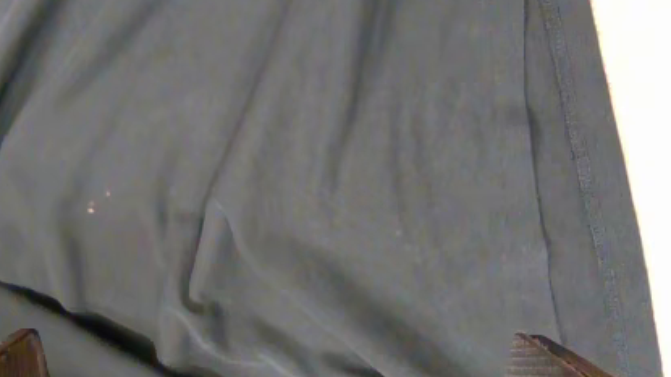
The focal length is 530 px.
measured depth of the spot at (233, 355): 31.9cm.
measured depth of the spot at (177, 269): 31.9cm.
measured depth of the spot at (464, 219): 27.5cm.
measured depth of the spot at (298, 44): 27.8cm.
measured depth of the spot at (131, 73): 30.4cm.
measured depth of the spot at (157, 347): 33.2cm.
